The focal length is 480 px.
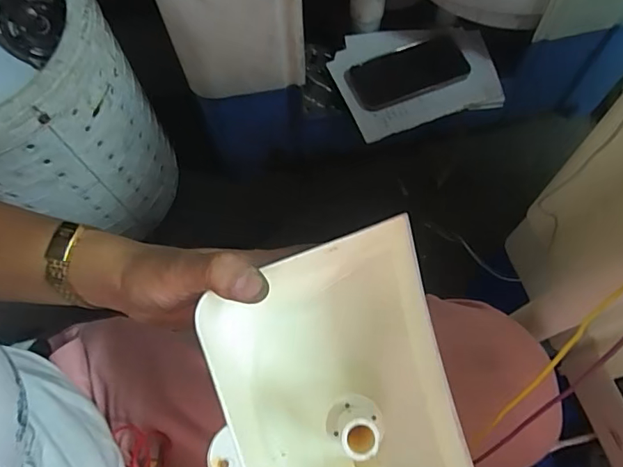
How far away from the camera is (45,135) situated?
1.618 feet

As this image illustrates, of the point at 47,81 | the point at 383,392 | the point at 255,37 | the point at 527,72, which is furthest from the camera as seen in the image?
the point at 527,72

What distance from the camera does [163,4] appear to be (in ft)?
1.595

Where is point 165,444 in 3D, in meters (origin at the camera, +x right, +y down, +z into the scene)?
(-0.108, 0.156, 0.358)

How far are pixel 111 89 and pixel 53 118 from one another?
0.085m

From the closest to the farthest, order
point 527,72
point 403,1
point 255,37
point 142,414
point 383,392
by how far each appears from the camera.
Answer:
point 383,392
point 142,414
point 255,37
point 527,72
point 403,1

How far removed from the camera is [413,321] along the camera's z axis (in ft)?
0.938

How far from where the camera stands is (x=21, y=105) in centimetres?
46.3

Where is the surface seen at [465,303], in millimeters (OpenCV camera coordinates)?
(123, 56, 376)

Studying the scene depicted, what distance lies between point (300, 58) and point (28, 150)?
312 mm

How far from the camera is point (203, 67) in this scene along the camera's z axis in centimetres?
56.5

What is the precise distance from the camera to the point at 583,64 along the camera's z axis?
2.317 ft

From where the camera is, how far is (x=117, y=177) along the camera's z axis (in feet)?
2.038

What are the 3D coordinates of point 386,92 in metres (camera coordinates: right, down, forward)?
(0.107, -0.199, 0.671)

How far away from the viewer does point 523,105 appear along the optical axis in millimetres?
766

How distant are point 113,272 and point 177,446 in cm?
15.5

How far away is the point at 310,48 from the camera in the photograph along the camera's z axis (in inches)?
29.30

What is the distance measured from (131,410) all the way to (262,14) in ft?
1.331

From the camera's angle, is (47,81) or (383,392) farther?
(47,81)

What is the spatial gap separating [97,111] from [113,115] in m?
0.027

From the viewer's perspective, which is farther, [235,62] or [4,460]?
[235,62]

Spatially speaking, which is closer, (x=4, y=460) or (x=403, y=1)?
(x=4, y=460)

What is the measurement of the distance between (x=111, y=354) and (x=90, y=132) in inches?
10.52
